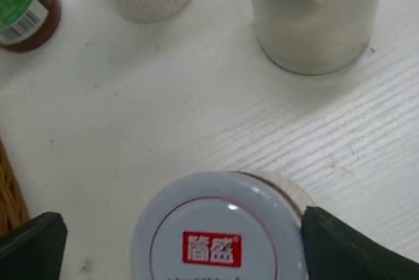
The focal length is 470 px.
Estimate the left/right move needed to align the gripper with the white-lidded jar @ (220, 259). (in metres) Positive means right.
0.012

